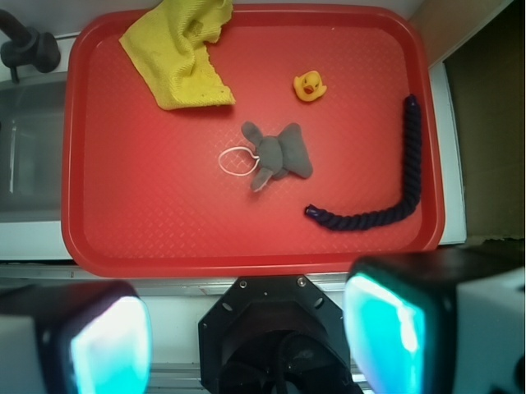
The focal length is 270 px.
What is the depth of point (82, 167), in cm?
28.7
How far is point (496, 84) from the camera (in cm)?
24.0
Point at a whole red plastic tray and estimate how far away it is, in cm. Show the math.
Location: (149, 222)
Edges: (63, 144), (436, 134)
Apparent size = √((436 − 63)² + (144 − 134)²) = 373 px
Real size ≈ 40.0 cm
Depth = focal length × real size / apparent size = 270 × 40.0 / 373 = 29.0 cm
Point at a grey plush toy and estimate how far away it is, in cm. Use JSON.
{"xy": [283, 152], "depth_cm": 26.0}
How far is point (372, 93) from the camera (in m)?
0.298
